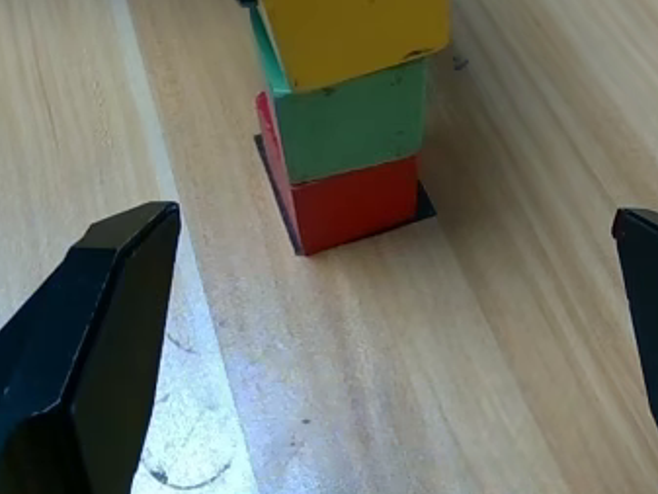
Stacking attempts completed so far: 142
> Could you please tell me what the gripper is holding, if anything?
Nothing; the gripper is open.
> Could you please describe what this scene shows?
Three coloured blocks are stacked on a light wood-grain surface, with red at the bottom, green in the middle and yellow on top. A dark patch shows beneath the stack, and a pale strip runs along the surface to the left. Two dark gripper fingers are visible at the left and right edges.
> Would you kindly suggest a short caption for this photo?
Stacked coloured blocks between gripper fingers
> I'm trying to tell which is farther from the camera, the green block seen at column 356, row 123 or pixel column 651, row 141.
pixel column 651, row 141
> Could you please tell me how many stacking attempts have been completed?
So far, 142 stacking attempts have been completed.
